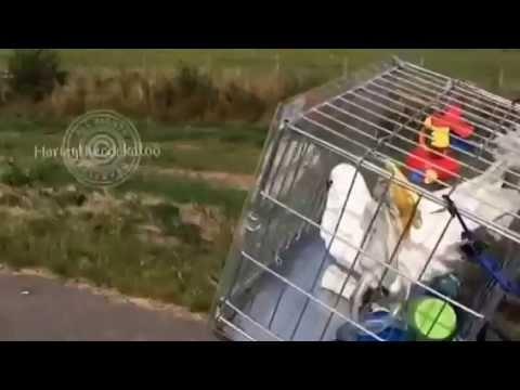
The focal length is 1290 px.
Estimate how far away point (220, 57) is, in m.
2.351
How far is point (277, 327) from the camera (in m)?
1.950
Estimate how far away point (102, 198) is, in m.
2.396
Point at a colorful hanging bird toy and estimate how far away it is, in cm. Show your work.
Pixel: (439, 146)
Opposite edges: (419, 182), (459, 107)
Apparent size = √((459 - 419)² + (182 - 107)²) = 85 px
Physical size ≈ 13.0 cm
Depth = focal length × physical size / apparent size = 1290 × 13.0 / 85 = 197.3 cm
